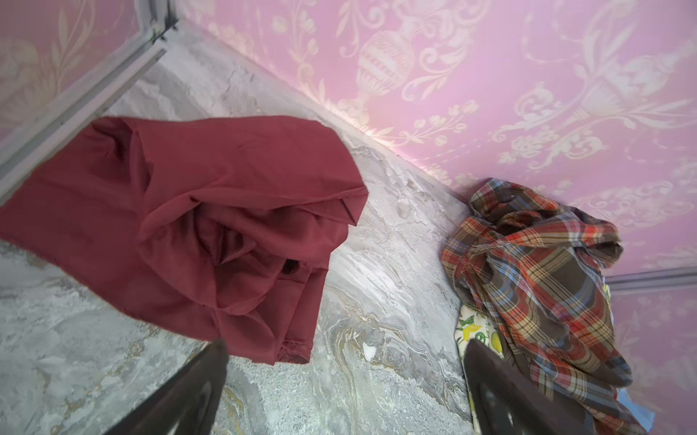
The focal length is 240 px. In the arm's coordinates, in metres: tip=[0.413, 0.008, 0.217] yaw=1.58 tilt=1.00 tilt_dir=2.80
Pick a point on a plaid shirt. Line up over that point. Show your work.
Plaid shirt: at (526, 254)
Going straight down, the gripper lands at: (256, 346)
Gap right in the image: about 0.397 m
Gap up in the image: about 0.120 m
Image right, in the arm's axes = (cos(yaw), sin(yaw)) = (cos(1.58), sin(1.58)) = (-0.009, 1.000)
Image up, in the arm's axes = (-sin(yaw), cos(yaw)) = (-1.000, -0.009)
Move = gap right * image right + gap up * image up = 0.397 * (-0.009, 1.000) + 0.120 * (-1.000, -0.009) = (-0.124, 0.396) m
New position = tip + move = (0.413, 0.008) + (-0.124, 0.396) = (0.289, 0.404) m
Distance to move = sqrt((-0.124)^2 + 0.396^2) = 0.415 m
Lined up before the move (within 0.02 m)? 0.415 >= 0.02, so no
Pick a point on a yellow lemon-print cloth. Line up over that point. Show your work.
Yellow lemon-print cloth: at (475, 327)
Going straight down, the gripper lands at: (256, 346)
Gap right in the image: about 0.332 m
Gap up in the image: about 0.020 m
Image right, in the arm's axes = (cos(yaw), sin(yaw)) = (cos(1.58), sin(1.58)) = (-0.009, 1.000)
Image up, in the arm's axes = (-sin(yaw), cos(yaw)) = (-1.000, -0.009)
Move = gap right * image right + gap up * image up = 0.332 * (-0.009, 1.000) + 0.020 * (-1.000, -0.009) = (-0.023, 0.332) m
New position = tip + move = (0.413, 0.008) + (-0.023, 0.332) = (0.390, 0.340) m
Distance to move = sqrt((-0.023)^2 + 0.332^2) = 0.333 m
Lined up before the move (within 0.02 m)? 0.333 >= 0.02, so no
